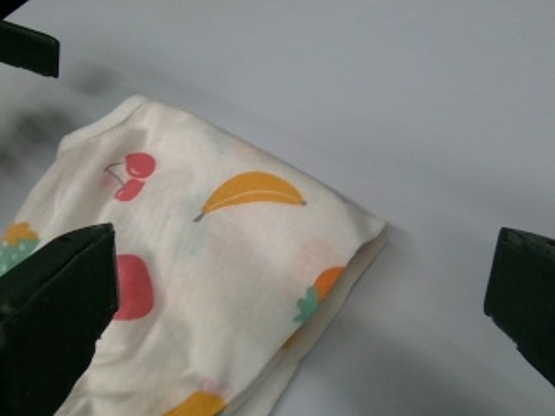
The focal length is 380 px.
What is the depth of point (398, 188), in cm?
15.6
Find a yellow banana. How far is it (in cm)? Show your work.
Position in the image: (248, 191)
Opposite edges: (250, 171), (253, 201)
Size in the image = sqrt((253 - 250)^2 + (201 - 171)^2) = 30 px
Physical size ≈ 1.3 cm
Distance = focal length * physical size / size in the image = 380 * 1.3 / 30 = 16.5 cm
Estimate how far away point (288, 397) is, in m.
0.126
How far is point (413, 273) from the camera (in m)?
0.136
